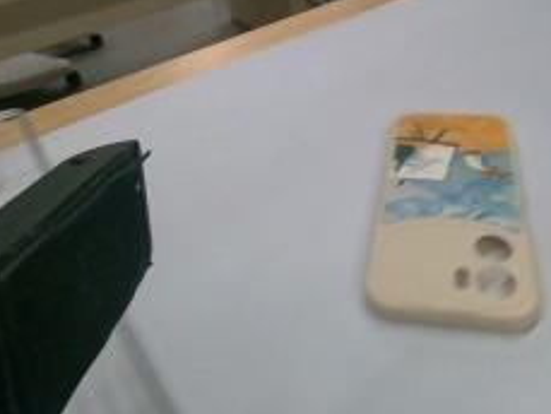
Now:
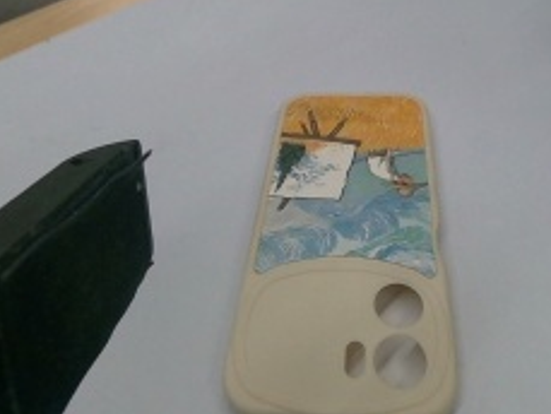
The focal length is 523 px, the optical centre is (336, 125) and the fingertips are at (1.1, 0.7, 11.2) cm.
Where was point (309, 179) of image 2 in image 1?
[420, 167]
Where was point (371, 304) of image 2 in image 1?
[472, 247]
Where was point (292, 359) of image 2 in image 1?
[414, 277]
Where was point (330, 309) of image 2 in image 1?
[441, 248]
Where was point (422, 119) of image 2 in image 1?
[506, 132]
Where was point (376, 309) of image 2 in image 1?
[477, 251]
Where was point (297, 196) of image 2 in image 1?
[411, 177]
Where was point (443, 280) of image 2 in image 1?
[528, 235]
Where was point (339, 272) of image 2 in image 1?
[446, 226]
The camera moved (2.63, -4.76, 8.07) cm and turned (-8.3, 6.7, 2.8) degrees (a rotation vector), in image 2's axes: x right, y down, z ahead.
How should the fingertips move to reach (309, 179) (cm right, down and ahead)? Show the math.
Match in image 1: (420, 167)
Lens distortion: small
Without the rotation = (420, 167) rotated by (8.3, -6.7, -2.8) degrees = (358, 88)
Parallax in y = 88 - 179 = -91 px
Pixels from centre = 88 - 125 = -37 px
Depth = (focal length · move down - pixels from centre · move ahead) / parallax = (523 · (-4.76) - (-37) · 8.07) / (-91) = (-2489.48 - (-298.59)) / (-91) = -2190.89 / (-91) = 24.1 cm
Right of the camera = (x - centre x) · depth / focal length = (309 - 336) · 24.1 / 523 = -1.2 cm
Down from the camera = (y - centre y) · depth / focal length = (179 - 125) · 24.1 / 523 = 2.5 cm
Offset = (right, down, depth) - fingertips = (-1.2, 2.5, 24.1) - (1.1, 0.7, 11.2) = (-2.3, 1.8, 12.9) cm
Between the fingers? no
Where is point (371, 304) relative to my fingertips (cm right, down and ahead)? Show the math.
Match in image 1: (472, 247)
Lens distortion: small
Without the rotation = (472, 247) rotated by (8.3, -6.7, -2.8) degrees = (410, 162)
Parallax in y = 162 - 304 = -142 px
Pixels from centre = 162 - 125 = 37 px
Depth = (focal length · move down - pixels from centre · move ahead) / parallax = (523 · (-4.76) - 37 · 8.07) / (-142) = (-2489.48 - 298.59) / (-142) = -2788.07 / (-142) = 19.6 cm
Right of the camera = (x - centre x) · depth / focal length = (371 - 336) · 19.6 / 523 = 1.3 cm
Down from the camera = (y - centre y) · depth / focal length = (304 - 125) · 19.6 / 523 = 6.7 cm
Offset = (right, down, depth) - fingertips = (1.3, 6.7, 19.6) - (1.1, 0.7, 11.2) = (0.2, 6.0, 8.4) cm
Between the fingers? no
